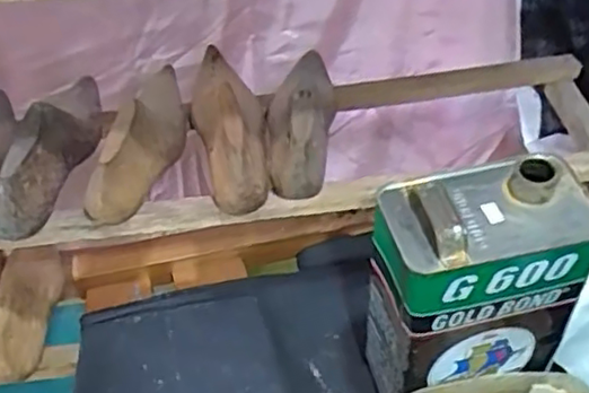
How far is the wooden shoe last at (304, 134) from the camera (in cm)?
74.0
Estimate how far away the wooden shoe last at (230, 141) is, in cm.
73.7
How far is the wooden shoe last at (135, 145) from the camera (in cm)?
72.7
